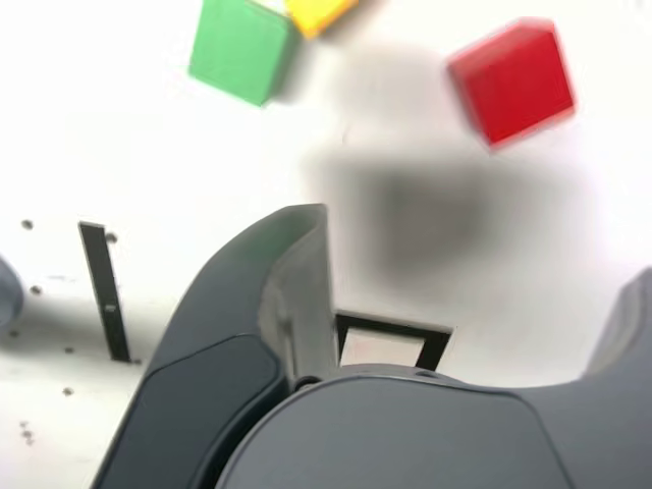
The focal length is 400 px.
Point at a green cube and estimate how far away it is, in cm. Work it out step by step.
Pixel: (241, 49)
Edges: (198, 28), (287, 68)
Size in pixels = √((287 − 198)² + (68 − 28)²) = 98 px
True size ≈ 4.4 cm
Distance = focal length × true size / size in pixels = 400 × 4.4 / 98 = 18.0 cm
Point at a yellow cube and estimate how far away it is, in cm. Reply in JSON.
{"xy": [319, 15], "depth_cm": 16.8}
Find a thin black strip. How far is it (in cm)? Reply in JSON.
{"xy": [105, 292], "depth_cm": 32.2}
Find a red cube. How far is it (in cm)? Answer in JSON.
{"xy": [512, 83], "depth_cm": 17.5}
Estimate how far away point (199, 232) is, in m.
0.282
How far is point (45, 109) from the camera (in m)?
0.244
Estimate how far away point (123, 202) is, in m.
0.274
